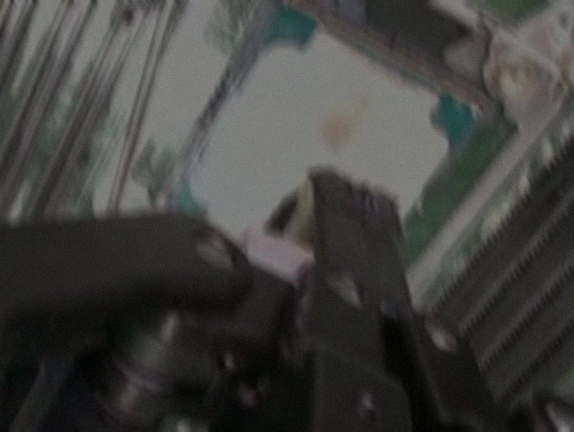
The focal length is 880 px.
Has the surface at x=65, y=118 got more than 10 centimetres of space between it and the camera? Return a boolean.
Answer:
True
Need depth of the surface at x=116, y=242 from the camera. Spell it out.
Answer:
Ten centimetres
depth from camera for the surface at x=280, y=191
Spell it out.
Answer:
Nineteen centimetres
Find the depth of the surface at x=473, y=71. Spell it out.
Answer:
Eighteen centimetres
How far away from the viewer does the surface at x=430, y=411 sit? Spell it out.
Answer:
Eleven centimetres
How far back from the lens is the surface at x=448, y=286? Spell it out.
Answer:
Twenty centimetres
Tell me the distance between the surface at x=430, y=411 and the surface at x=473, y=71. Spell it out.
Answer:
Nine centimetres
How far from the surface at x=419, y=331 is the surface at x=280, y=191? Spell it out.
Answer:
Seven centimetres
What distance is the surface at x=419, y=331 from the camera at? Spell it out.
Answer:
Thirteen centimetres
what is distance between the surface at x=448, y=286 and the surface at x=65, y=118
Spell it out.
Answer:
Nine centimetres
